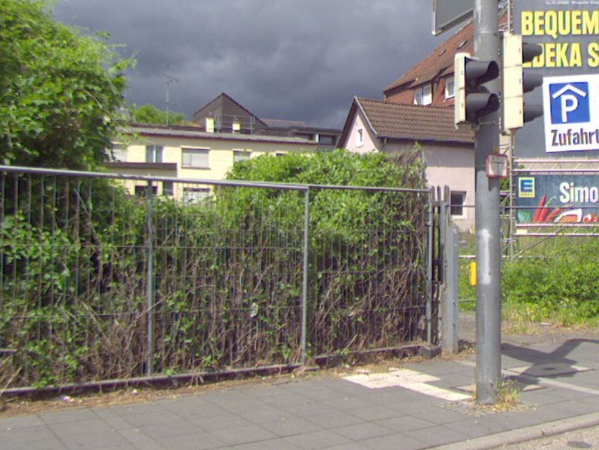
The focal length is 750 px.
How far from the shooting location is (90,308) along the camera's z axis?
7.04m

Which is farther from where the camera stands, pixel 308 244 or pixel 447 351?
pixel 447 351

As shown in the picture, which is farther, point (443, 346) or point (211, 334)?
point (443, 346)

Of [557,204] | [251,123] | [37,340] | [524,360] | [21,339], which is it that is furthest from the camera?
[251,123]

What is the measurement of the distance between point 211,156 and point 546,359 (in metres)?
44.2

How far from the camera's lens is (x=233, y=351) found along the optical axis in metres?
7.67

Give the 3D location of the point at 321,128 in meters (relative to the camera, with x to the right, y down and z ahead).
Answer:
(2.11, -8.38, 67.98)

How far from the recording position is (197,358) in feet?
24.5

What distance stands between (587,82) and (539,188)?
7.95ft

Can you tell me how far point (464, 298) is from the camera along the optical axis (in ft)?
48.0

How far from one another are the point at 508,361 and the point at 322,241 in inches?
99.7

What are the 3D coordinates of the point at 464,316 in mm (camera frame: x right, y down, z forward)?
(2904, 1551, 12910)

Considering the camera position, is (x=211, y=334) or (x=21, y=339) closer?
(x=21, y=339)

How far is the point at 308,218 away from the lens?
8.47 meters

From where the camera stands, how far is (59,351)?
22.6 ft

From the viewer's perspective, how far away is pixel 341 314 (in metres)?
8.28

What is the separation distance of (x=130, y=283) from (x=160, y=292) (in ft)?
0.94

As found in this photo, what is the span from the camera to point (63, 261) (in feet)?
23.1

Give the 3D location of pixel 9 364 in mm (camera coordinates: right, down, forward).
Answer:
(-2435, 1141, 6676)

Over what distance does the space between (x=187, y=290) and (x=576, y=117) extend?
36.4 ft

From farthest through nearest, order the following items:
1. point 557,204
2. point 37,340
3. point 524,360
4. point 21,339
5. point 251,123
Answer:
point 251,123 > point 557,204 > point 524,360 > point 37,340 > point 21,339

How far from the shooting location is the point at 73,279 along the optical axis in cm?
707

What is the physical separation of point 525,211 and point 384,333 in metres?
8.13
